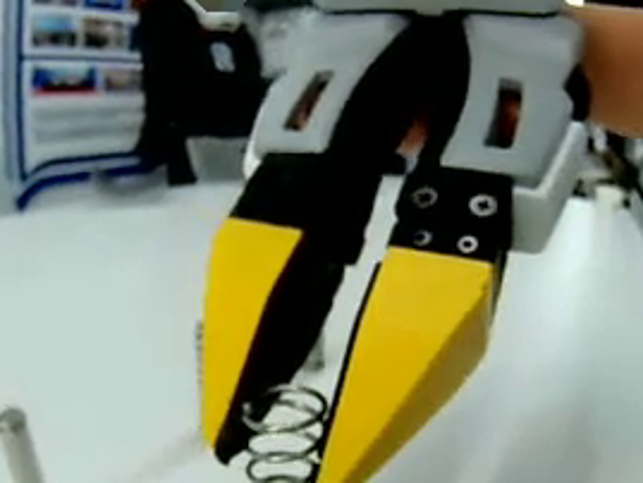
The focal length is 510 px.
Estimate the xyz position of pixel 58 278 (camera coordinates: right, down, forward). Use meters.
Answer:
(-0.283, 0.034, 0.496)

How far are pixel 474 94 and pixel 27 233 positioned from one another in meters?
0.824

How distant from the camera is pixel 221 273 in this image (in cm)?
10.1

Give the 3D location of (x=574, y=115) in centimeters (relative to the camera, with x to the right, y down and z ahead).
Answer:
(5.9, -3.1, 10.6)

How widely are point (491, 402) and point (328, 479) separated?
23.0 centimetres

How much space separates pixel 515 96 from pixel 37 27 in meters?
2.434

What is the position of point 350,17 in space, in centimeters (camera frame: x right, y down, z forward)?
(1.0, -6.9, 14.5)

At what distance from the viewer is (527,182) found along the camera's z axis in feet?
0.313

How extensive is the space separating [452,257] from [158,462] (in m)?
0.186

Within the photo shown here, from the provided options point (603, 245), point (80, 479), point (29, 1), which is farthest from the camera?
point (29, 1)

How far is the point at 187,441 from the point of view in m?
0.228

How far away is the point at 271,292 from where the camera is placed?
0.095m

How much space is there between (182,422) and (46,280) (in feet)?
1.091

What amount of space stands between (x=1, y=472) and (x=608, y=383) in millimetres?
364

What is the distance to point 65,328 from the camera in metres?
0.360

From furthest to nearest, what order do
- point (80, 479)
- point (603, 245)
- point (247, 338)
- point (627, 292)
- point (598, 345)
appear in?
point (603, 245)
point (627, 292)
point (598, 345)
point (80, 479)
point (247, 338)

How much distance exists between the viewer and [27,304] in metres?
0.411

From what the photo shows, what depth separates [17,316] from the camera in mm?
381

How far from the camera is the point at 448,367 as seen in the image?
0.084 m

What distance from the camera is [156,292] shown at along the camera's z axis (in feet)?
1.484

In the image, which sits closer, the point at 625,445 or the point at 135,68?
the point at 625,445

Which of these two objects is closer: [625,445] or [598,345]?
[625,445]

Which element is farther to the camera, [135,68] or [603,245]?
[135,68]
